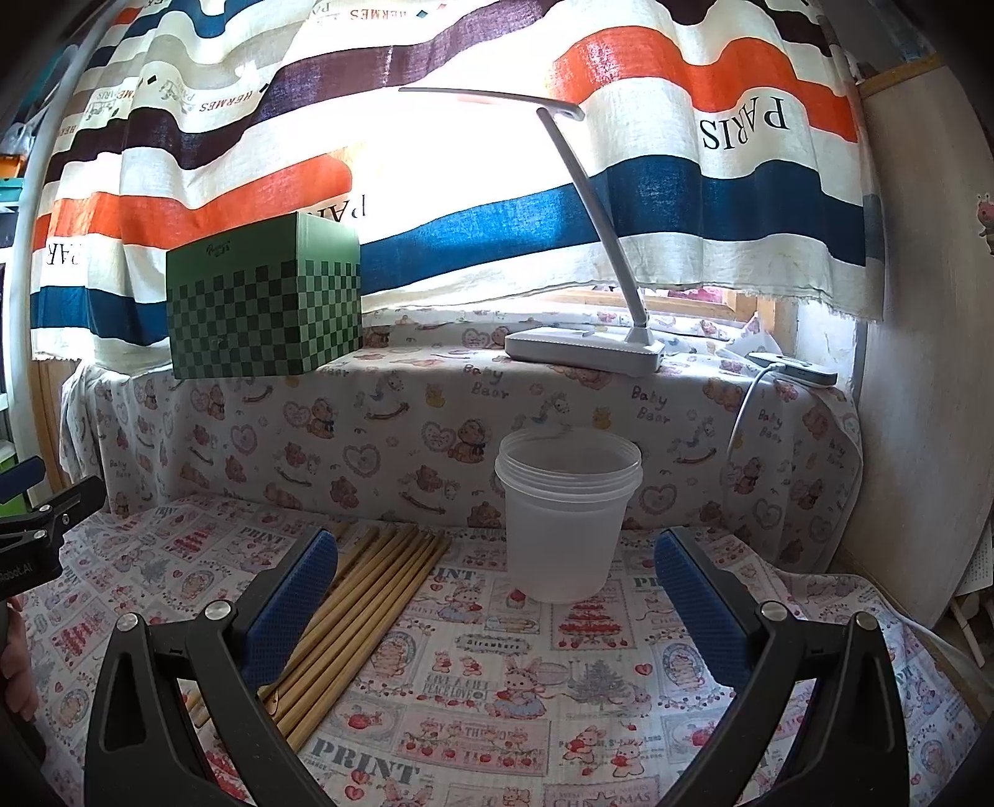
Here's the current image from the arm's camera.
Operator: open gripper how much for the translucent plastic cup?
(A) 3.0 inches (B) 1.5 inches
Robot: (A) 3.0 inches
Operator: Depth of the translucent plastic cup from the viewer?
(A) 15.0 inches (B) 8.4 inches
Robot: (B) 8.4 inches
Operator: Tell me how far into the scene the printed tablecloth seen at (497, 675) sits, measured from the camera.
(A) 7.1 inches (B) 13.6 inches
Robot: (A) 7.1 inches
Operator: Depth of the white desk lamp from the viewer?
(A) 11.2 inches (B) 2.5 inches (C) 23.6 inches (D) 5.3 inches
Robot: (A) 11.2 inches
